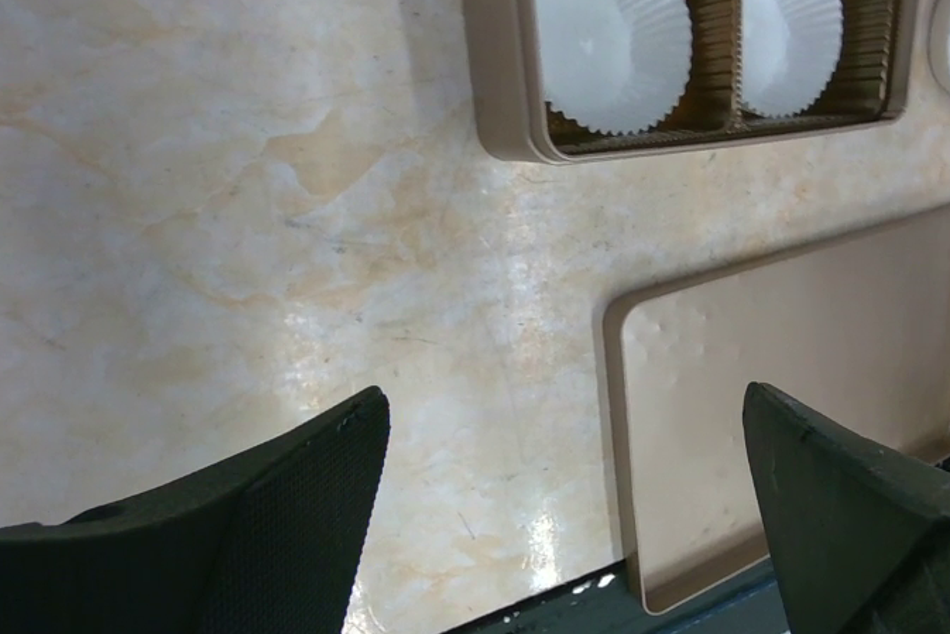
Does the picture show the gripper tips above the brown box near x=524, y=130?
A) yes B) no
B)
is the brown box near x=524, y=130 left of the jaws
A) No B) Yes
B)
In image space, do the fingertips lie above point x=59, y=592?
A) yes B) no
A)
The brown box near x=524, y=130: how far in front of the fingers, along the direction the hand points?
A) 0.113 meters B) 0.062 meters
A)
